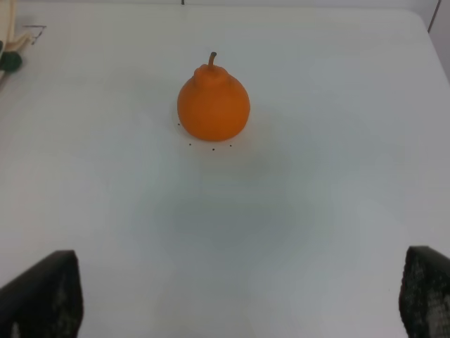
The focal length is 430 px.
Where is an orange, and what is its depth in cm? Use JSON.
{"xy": [213, 105], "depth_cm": 47.0}
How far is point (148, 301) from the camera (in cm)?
37.5
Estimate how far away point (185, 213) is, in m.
0.44
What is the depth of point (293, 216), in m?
0.44
